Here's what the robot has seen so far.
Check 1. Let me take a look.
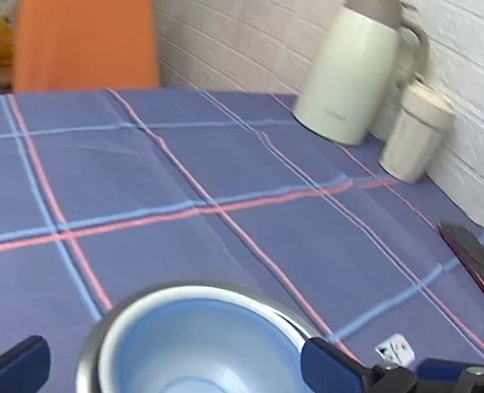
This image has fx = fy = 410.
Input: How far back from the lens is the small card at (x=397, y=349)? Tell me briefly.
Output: 12.0 in.
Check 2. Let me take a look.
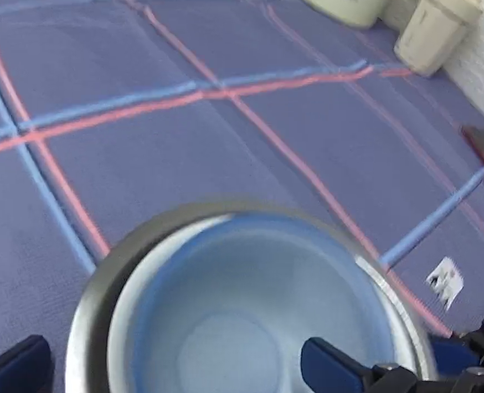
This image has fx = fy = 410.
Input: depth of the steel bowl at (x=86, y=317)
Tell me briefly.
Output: It's roughly 4.2 in from the lens.
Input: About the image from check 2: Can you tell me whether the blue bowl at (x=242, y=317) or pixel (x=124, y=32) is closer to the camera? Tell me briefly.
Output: That's the blue bowl at (x=242, y=317).
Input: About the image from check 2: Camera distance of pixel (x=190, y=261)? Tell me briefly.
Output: About 5.2 in from the camera.
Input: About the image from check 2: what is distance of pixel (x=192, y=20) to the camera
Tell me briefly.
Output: Pixel (x=192, y=20) sits about 14.3 in away.
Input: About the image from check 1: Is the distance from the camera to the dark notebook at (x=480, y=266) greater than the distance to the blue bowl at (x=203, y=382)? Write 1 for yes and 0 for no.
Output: 1
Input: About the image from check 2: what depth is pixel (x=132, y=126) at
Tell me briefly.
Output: It's 9.4 in away.
